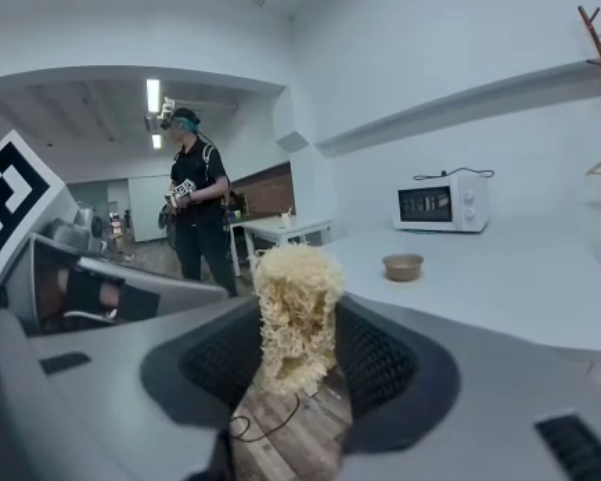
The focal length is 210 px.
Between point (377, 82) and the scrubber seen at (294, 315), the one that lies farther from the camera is point (377, 82).
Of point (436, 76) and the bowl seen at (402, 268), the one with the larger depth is point (436, 76).
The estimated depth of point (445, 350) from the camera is 6.1 cm.
